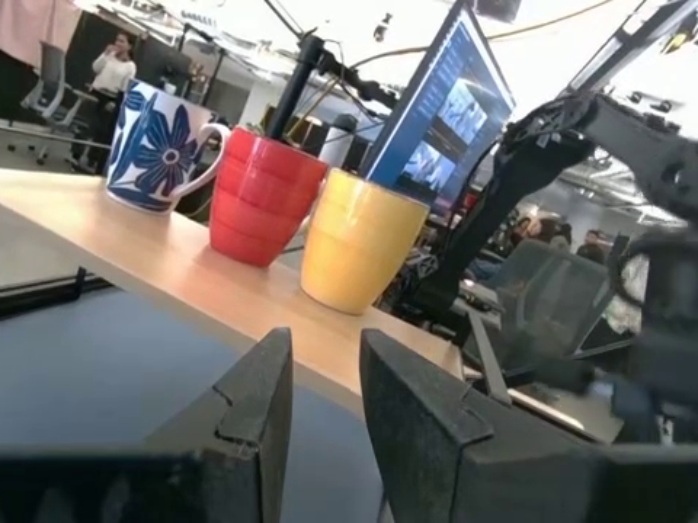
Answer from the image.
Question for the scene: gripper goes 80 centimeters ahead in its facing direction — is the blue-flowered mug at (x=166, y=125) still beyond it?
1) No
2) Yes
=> 1) No
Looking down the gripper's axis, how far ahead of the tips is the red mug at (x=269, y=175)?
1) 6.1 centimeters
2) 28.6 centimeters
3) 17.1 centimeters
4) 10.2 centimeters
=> 2) 28.6 centimeters
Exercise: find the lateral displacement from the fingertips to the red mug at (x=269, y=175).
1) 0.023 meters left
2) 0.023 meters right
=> 1) 0.023 meters left
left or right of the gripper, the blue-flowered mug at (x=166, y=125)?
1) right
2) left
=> 2) left
